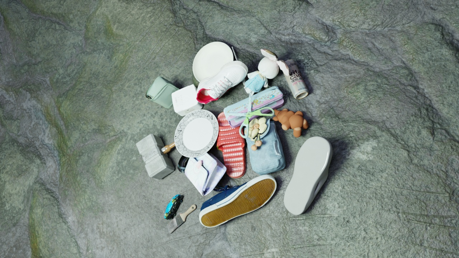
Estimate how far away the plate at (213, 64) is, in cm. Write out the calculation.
Opposite edges: (193, 75), (232, 47)
Actual span across the view ~ 19.3 cm
Span in pixels = sqrt((232 - 193)**2 + (75 - 47)**2) = 48 px
Focal length ~ 330 px
Distance from the camera = focal length * actual span / span in pixels = 330 * 19.3 / 48 = 132.7 cm
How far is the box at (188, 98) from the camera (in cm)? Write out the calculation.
Opposite edges: (172, 104), (196, 95)
Actual span across the view ~ 10.5 cm
Span in pixels = sqrt((196 - 172)**2 + (104 - 95)**2) = 26 px
Distance from the camera = focal length * actual span / span in pixels = 330 * 10.5 / 26 = 133.3 cm
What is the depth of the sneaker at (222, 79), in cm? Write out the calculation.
Opposite edges: (196, 99), (245, 64)
Actual span across the view ~ 22.1 cm
Span in pixels = sqrt((245 - 196)**2 + (99 - 64)**2) = 60 px
Distance from the camera = focal length * actual span / span in pixels = 330 * 22.1 / 60 = 121.6 cm
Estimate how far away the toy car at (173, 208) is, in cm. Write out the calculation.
Opposite edges: (179, 194), (166, 219)
Actual span across the view ~ 10.7 cm
Span in pixels = sqrt((179 - 166)**2 + (219 - 194)**2) = 28 px
Distance from the camera = focal length * actual span / span in pixels = 330 * 10.7 / 28 = 126.1 cm
